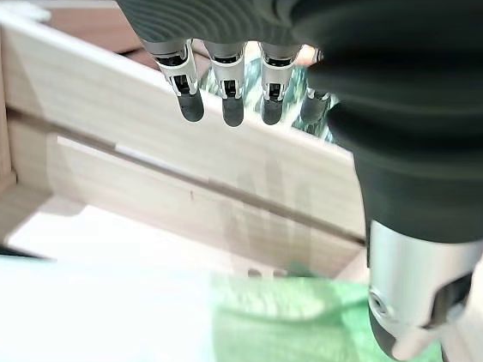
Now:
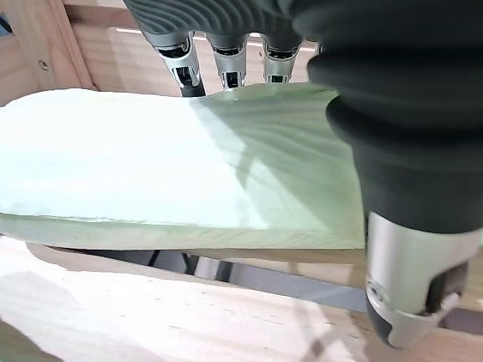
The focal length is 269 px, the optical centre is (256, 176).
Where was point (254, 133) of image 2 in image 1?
moved
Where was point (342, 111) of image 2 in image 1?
on the gripper
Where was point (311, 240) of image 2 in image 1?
out of view
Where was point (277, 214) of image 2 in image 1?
out of view
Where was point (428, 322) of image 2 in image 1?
on the gripper
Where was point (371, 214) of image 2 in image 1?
on the gripper
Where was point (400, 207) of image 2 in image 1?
on the gripper
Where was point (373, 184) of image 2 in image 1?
on the gripper
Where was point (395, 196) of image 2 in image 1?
on the gripper
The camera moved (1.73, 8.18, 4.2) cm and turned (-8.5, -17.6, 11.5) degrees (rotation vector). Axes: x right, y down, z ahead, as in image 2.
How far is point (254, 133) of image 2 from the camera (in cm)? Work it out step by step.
Same point in image 1: it moved, so can't triangulate
Depth ≈ 11.1 cm
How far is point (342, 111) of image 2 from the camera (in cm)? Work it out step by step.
Same point in image 1: it moves with the camera, so can't triangulate
Depth ≈ 6.3 cm
